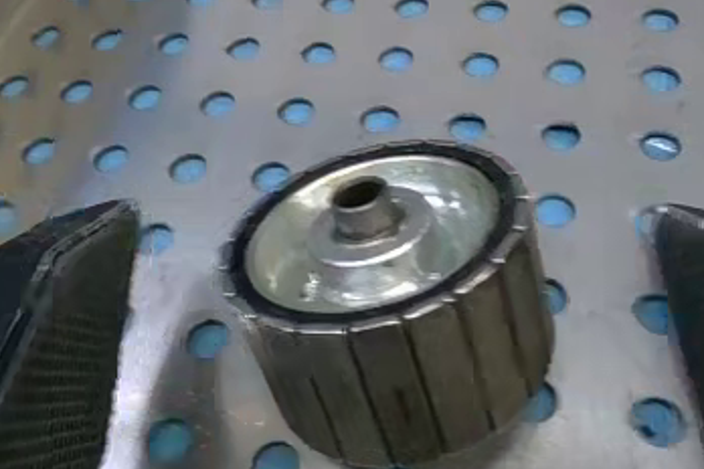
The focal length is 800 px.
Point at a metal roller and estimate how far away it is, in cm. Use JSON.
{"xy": [385, 284], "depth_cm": 8.5}
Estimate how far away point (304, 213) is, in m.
0.096
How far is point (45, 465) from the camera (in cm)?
7.0
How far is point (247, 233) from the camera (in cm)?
9.7
